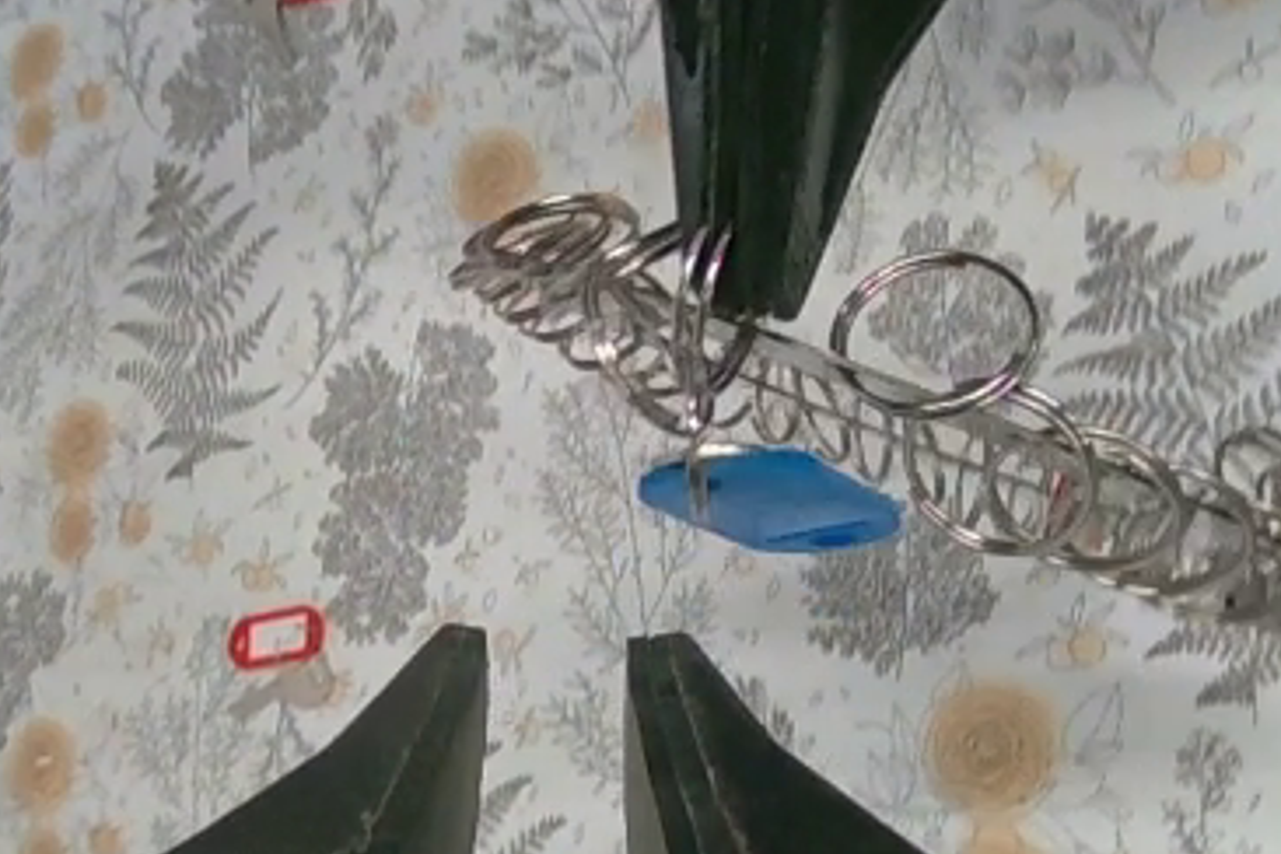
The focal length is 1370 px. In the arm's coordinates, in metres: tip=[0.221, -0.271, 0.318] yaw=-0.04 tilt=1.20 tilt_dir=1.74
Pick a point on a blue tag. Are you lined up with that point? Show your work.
Blue tag: at (768, 498)
Where the gripper would land if it went straight down: (1025, 791)
Error right in the picture: about 0.021 m (measured in the arm's xy plane; from this camera angle, the point appears left of the landing spot)
Error up in the picture: about 0.020 m
Picture right, in the arm's axes = (cos(yaw), sin(yaw)) = (cos(-0.04), sin(-0.04)) = (0.999, -0.040)
Picture up, in the arm's axes = (-sin(yaw), cos(yaw)) = (0.040, 0.999)
Move = error right * picture right + error up * picture up = 0.021 * (0.999, -0.040) + 0.020 * (0.040, 0.999) = (0.022, 0.019) m
New position = tip + move = (0.221, -0.271) + (0.022, 0.019) = (0.243, -0.252) m
Distance to move = sqrt(0.022^2 + 0.019^2) = 0.029 m
Lined up (within 0.02 m)? 0.029 >= 0.02, so no
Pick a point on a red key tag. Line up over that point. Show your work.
Red key tag: at (271, 638)
Where the gripper would land if it went straight down: (1025, 791)
Error right in the picture: about -0.292 m
Error up in the picture: about 0.066 m
Picture right, in the arm's axes = (cos(yaw), sin(yaw)) = (cos(-0.04), sin(-0.04)) = (0.999, -0.040)
Picture up, in the arm's axes = (-sin(yaw), cos(yaw)) = (0.040, 0.999)
Move = error right * picture right + error up * picture up = -0.292 * (0.999, -0.040) + 0.066 * (0.040, 0.999) = (-0.289, 0.078) m
New position = tip + move = (0.221, -0.271) + (-0.289, 0.078) = (-0.068, -0.193) m
Distance to move = sqrt((-0.289)^2 + 0.078^2) = 0.299 m
Already lined up (within 0.02 m)? 0.299 >= 0.02, so no
